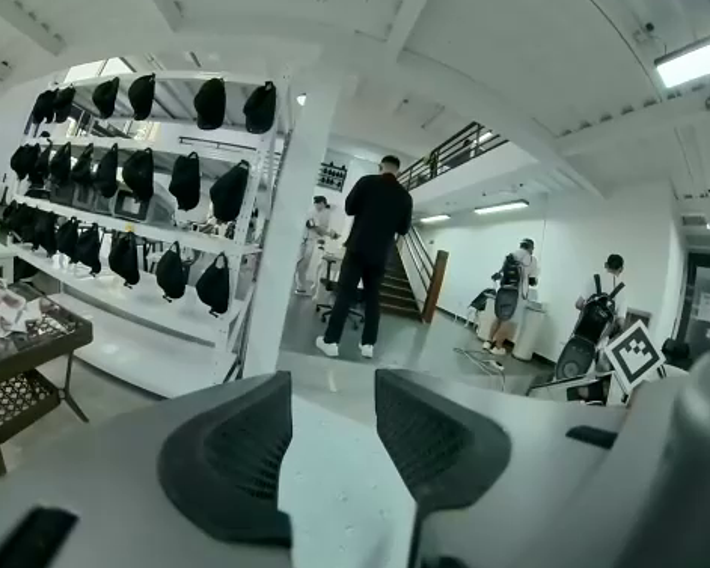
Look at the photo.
Q: Looking at this photo, is the surface at x=299, y=246 or the surface at x=145, y=302 farther from where the picture was taken? Answer in JSON.
A: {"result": "surface at x=299, y=246"}
Q: Tell me the distance between the camera and the surface at x=362, y=366. Answer in m. Answer in JSON.
A: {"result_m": 1.79}
Q: the surface at x=335, y=308 vs the surface at x=272, y=172, which is further away
Answer in JSON.
A: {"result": "surface at x=335, y=308"}
Q: Need depth of the surface at x=362, y=434 from the camera. Answer in m. Answer in JSON.
A: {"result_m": 0.56}
Q: Distance of the surface at x=181, y=333 from the lens in m? Answer in JSON.
A: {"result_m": 1.54}
